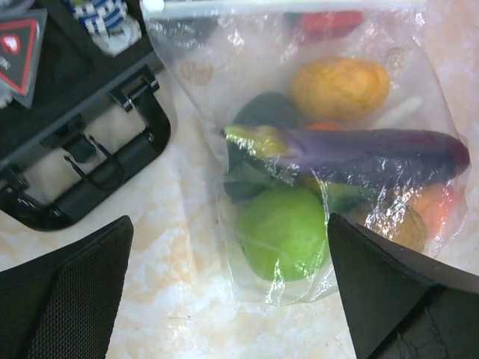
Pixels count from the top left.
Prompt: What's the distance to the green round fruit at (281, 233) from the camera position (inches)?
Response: Around 9 in

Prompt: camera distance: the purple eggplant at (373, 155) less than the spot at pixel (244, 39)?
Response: Yes

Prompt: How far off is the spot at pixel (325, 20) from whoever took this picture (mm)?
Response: Around 308 mm

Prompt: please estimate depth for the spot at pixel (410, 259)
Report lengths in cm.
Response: Around 10 cm

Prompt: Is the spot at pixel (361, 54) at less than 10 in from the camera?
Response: No

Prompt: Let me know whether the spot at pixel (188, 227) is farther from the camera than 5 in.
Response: Yes

